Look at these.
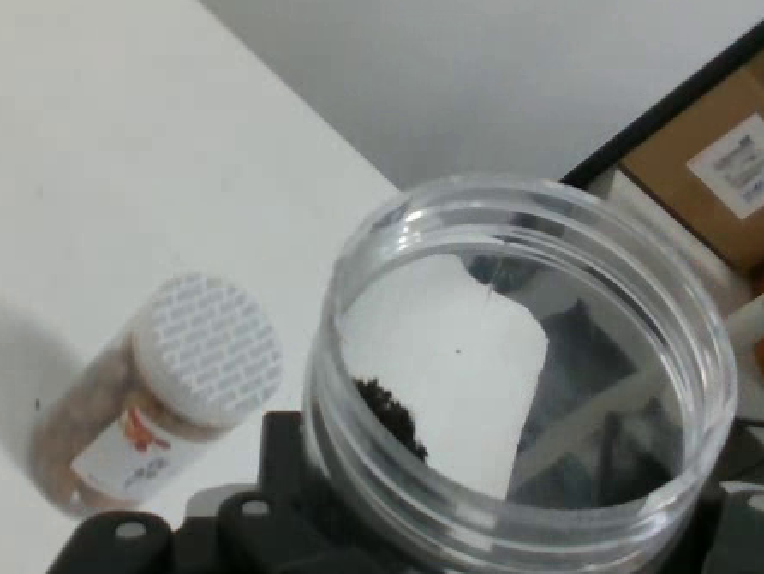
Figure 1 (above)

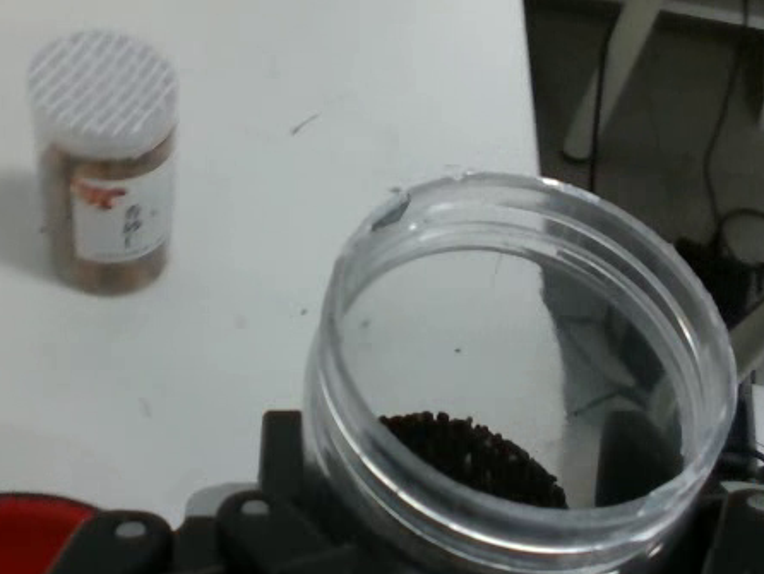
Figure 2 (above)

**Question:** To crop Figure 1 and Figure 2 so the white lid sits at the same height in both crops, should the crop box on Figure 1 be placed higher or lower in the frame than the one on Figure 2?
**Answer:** Lower

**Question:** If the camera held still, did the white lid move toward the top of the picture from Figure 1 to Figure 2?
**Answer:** Yes

